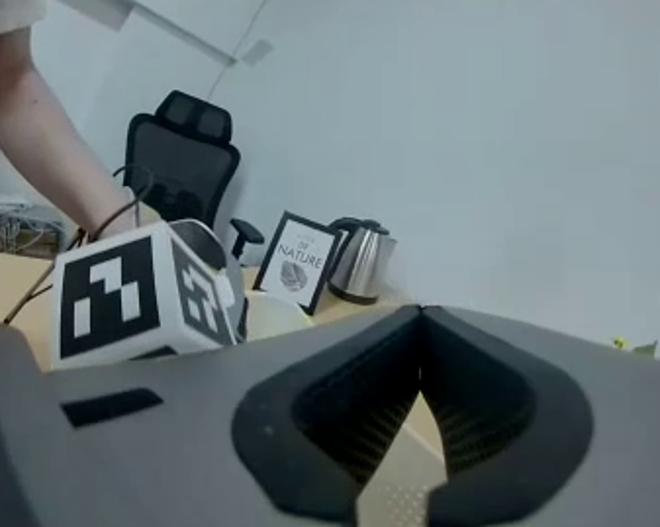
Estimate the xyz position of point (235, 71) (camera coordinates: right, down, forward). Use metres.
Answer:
(-0.603, -1.043, 1.492)

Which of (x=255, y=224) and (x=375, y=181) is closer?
(x=375, y=181)

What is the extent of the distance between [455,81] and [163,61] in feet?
4.689

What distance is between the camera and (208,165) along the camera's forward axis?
1.293 m

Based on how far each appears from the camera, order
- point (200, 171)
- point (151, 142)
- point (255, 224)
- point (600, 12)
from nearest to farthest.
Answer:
point (600, 12), point (151, 142), point (200, 171), point (255, 224)

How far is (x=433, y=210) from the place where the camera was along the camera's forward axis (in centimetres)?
92.6

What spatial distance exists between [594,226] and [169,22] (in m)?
1.995

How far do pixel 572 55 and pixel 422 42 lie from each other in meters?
0.580

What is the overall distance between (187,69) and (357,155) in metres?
1.087

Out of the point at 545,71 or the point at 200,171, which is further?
the point at 200,171

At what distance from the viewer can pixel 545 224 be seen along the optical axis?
70.8 centimetres

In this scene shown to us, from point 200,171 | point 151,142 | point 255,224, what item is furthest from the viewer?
point 255,224

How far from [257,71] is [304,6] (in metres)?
0.470

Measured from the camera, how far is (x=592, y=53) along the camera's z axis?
1.687ft

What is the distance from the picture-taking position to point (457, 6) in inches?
30.34

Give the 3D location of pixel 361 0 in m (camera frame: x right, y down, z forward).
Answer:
(0.078, -1.225, 1.051)

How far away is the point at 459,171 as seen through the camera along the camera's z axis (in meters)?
0.856

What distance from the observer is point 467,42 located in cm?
77.3

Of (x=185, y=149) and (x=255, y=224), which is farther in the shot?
(x=255, y=224)

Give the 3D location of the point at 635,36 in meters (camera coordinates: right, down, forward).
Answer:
(0.922, -0.642, 0.405)

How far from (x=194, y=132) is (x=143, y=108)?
1.375 feet

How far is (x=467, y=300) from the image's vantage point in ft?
2.904

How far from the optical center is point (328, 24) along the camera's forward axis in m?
1.180
